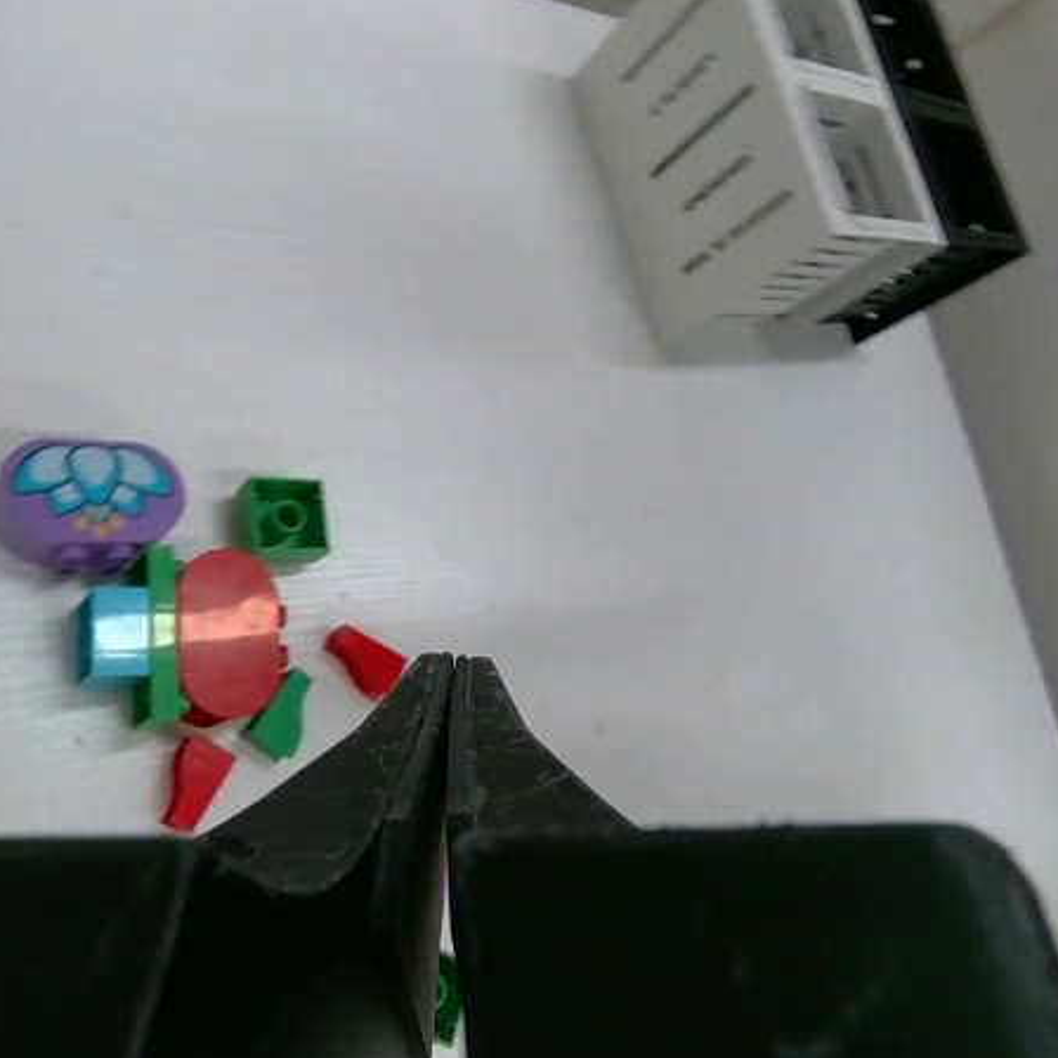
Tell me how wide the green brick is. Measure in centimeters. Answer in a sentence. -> From the image, the width of the green brick is estimated at 3.7 cm.
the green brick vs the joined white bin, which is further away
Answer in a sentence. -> Between the green brick and the joined white bin, the greater distance from the camera belongs to the joined white bin.
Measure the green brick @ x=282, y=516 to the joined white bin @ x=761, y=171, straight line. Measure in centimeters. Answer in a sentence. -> The green brick and the joined white bin are 31.3 cm apart.
